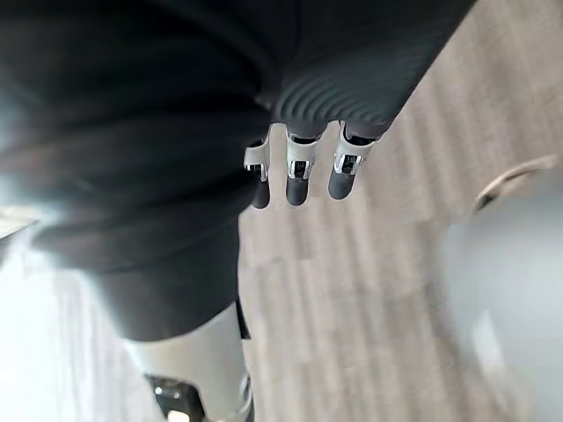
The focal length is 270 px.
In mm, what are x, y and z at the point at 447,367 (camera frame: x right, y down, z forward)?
(333, 284, 518)

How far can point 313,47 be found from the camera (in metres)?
0.06

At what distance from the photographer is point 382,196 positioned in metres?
0.59

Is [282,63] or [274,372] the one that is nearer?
[282,63]

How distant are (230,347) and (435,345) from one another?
0.61 m

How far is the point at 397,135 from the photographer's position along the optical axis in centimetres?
57.0

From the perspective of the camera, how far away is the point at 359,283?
613 millimetres

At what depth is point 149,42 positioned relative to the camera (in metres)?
0.04

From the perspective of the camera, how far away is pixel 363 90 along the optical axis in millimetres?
81

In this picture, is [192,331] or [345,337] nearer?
[192,331]

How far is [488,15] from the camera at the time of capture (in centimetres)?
48.7

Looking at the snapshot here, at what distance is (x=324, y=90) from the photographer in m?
0.08

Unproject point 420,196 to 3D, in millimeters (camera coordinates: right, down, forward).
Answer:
(296, -52, 544)

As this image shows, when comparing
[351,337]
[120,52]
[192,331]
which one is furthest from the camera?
[351,337]

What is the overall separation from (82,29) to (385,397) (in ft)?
2.40

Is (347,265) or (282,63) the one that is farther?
(347,265)

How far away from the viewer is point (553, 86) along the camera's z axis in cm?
43.9

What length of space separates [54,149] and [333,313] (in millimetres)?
669

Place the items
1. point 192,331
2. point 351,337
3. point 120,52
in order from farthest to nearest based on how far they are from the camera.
point 351,337 → point 192,331 → point 120,52

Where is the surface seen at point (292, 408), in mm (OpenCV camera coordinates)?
(44, 492, 704)

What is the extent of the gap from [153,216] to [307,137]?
0.296 ft

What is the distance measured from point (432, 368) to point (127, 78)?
673mm

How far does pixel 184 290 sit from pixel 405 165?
59.6 centimetres
